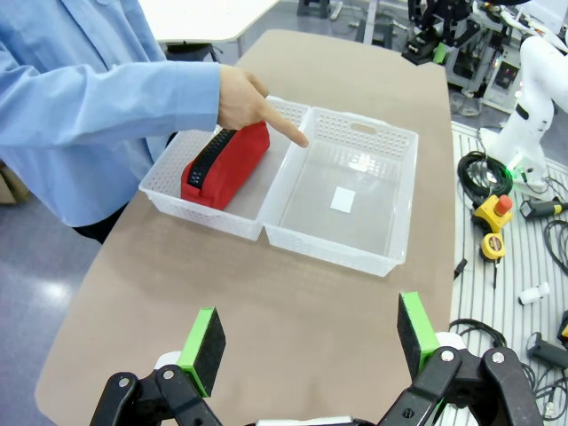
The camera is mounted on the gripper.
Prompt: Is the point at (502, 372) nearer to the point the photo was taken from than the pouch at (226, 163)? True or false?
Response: True

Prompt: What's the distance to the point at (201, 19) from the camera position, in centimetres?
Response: 105.8 cm

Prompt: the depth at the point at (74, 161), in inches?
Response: 18.1 in

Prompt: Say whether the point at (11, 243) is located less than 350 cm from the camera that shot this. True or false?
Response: True

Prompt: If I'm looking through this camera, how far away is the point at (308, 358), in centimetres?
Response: 42.5 cm

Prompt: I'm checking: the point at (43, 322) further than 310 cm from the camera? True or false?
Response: False

